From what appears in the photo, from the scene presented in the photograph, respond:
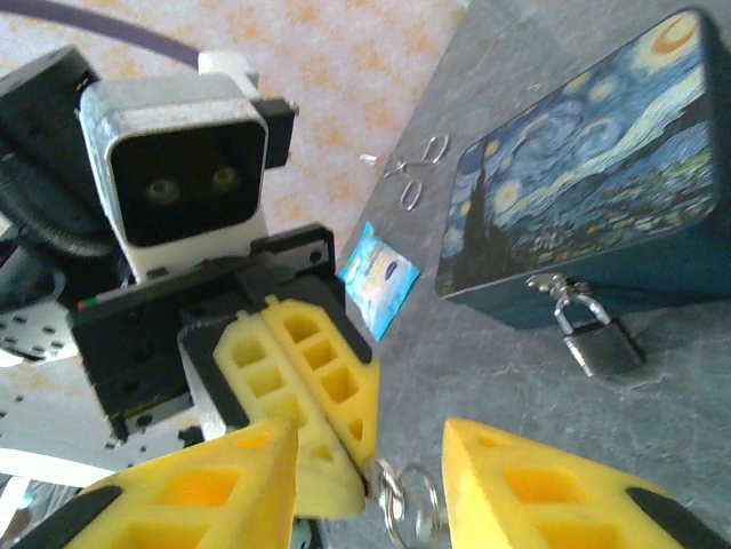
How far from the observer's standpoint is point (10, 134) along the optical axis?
0.162m

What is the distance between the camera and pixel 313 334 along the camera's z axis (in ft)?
0.491

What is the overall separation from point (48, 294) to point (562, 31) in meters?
0.484

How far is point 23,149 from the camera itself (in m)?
0.167

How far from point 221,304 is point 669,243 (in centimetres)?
18.0

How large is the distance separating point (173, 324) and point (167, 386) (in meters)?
0.027

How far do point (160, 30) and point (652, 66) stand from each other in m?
0.655

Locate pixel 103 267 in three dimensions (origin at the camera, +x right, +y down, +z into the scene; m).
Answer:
(-0.137, -0.002, 0.227)

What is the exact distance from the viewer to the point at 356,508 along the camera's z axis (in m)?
0.119

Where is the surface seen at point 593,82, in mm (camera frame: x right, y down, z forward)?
(128, -107, 253)

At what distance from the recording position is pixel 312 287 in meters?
0.157

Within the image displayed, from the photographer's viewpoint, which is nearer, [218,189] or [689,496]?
[218,189]

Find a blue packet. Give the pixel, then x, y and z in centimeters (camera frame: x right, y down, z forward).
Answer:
[383, 276], at (1.6, 0.6, 53.4)

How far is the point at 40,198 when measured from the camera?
18.2 centimetres

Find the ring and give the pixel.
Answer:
(414, 506)

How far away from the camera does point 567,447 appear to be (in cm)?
25.9

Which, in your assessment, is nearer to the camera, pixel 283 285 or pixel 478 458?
pixel 478 458

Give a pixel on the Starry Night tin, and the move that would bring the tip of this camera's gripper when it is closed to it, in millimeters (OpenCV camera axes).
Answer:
(583,195), offset (108, -74, 133)

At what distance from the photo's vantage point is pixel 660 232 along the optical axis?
7.18 inches

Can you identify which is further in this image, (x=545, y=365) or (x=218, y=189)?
(x=545, y=365)

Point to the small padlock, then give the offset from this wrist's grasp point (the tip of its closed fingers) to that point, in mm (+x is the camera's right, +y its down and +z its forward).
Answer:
(602,339), offset (126, 2, 148)
